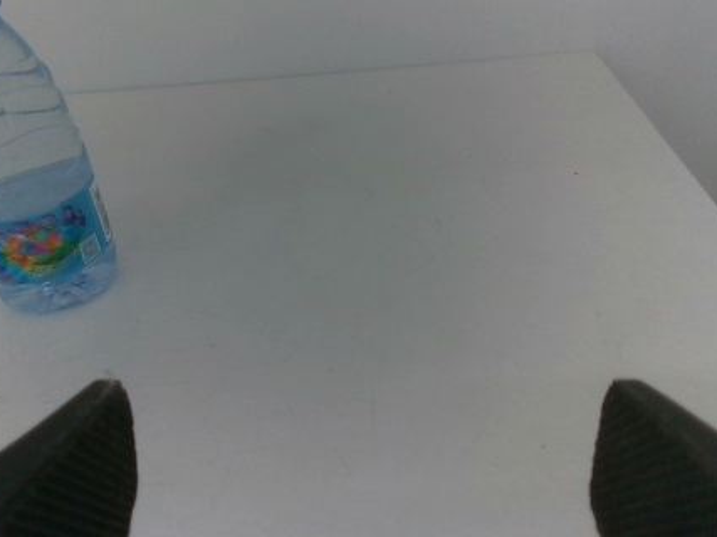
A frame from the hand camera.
Test item: indicate whether the bottle at (x=9, y=145) is located left or right of the gripper.
1) left
2) right
Answer: 1) left
Are the gripper fingertips closer than 10 cm to the blue label at (x=34, y=250)?
1) Yes
2) No
Answer: 2) No
How far forward is the bottle at (x=9, y=145), measured from the fingertips along where the gripper points?
1) 22.5 cm
2) 33.8 cm
Answer: 1) 22.5 cm
